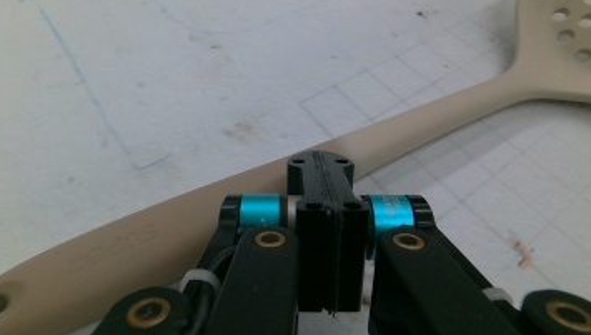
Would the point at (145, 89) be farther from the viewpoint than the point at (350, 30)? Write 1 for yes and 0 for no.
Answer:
0
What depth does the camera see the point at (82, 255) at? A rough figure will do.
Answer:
90 millimeters
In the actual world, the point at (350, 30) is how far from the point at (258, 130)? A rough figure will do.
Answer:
84 millimeters
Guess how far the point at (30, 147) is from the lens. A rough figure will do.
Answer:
134 millimeters
